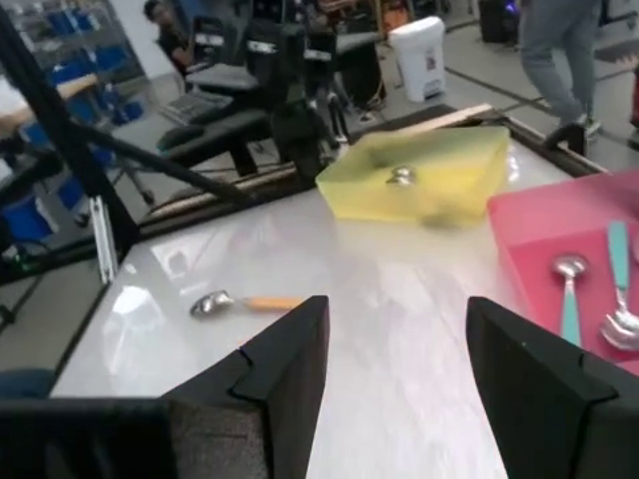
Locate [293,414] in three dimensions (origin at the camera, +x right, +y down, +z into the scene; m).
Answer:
(-0.004, 0.029, 0.072)

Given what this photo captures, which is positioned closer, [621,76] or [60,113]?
[60,113]

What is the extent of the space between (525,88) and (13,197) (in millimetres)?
3495

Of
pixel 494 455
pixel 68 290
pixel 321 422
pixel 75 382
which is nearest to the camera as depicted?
pixel 494 455

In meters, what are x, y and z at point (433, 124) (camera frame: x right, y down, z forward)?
(0.241, -0.243, 0.884)

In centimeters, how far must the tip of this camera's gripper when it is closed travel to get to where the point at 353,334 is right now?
36.3

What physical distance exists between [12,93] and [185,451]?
266.1cm

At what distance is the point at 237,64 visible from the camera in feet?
1.865

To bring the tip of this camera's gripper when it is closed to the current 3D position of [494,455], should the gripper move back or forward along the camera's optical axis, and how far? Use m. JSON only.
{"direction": "forward", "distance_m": 0.202}

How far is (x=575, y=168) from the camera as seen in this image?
1.950 feet

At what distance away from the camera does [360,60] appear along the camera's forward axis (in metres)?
3.663

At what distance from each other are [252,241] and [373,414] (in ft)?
1.291

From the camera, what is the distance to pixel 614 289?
0.395m

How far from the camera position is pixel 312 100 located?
71.8 cm

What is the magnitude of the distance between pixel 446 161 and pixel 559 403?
68.8 cm

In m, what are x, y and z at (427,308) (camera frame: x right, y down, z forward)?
(0.119, 0.075, 0.458)

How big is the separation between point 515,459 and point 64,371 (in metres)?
0.607

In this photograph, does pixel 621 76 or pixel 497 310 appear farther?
pixel 621 76

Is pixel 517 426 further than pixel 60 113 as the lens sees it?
No

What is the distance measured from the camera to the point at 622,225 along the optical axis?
45.4 centimetres

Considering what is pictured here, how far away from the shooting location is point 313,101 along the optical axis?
28.62 inches

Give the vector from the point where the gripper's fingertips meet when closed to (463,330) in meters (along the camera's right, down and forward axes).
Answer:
(0.125, 0.072, 0.310)

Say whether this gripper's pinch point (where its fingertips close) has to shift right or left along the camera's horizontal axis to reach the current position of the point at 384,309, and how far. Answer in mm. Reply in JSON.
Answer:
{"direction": "right", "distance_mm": 53}

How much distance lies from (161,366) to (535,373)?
19.93 inches

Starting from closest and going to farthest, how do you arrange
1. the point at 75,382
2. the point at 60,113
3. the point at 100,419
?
the point at 100,419
the point at 75,382
the point at 60,113

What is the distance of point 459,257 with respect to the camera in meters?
0.511

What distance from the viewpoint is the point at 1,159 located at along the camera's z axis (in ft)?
3.020
